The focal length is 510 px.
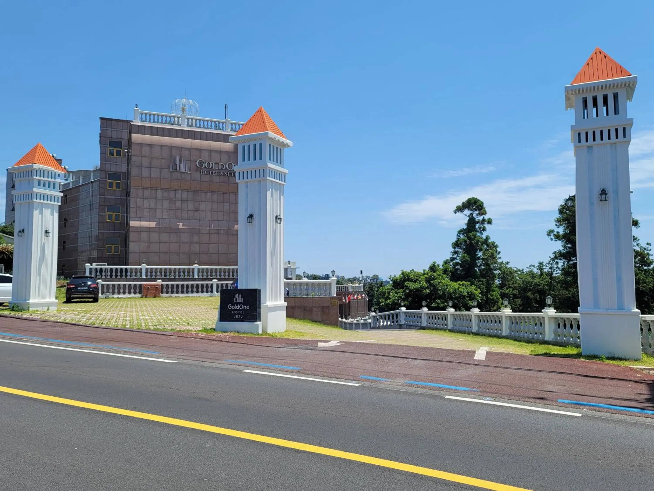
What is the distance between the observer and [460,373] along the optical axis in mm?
9062

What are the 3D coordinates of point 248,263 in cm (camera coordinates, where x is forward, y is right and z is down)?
(1513, -235, 55)

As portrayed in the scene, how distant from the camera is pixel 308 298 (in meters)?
23.5

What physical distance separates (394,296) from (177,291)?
12.4 m

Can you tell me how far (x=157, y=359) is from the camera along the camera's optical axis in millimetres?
9828

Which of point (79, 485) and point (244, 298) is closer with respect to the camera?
point (79, 485)

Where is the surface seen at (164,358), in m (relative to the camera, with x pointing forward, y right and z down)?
(10.01, -3.20, 2.23)

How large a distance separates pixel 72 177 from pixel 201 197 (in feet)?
62.2

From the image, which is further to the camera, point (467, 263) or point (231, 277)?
point (467, 263)

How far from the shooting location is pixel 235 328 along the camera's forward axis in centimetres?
1480

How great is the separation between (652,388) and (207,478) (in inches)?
295

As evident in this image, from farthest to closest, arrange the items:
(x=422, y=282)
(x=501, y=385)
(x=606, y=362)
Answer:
1. (x=422, y=282)
2. (x=606, y=362)
3. (x=501, y=385)

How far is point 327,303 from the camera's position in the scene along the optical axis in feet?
77.8

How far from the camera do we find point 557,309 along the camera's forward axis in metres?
40.8

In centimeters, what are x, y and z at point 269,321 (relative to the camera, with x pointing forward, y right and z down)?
(1484, -168, 223)

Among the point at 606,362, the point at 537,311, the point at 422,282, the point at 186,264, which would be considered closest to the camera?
the point at 606,362

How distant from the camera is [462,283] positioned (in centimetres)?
3147

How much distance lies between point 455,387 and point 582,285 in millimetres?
5805

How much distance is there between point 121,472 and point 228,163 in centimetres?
3347

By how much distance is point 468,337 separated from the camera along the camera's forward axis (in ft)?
62.0

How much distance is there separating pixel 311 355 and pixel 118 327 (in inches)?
293

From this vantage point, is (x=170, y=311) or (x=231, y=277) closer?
(x=170, y=311)

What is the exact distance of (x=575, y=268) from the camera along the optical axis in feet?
127
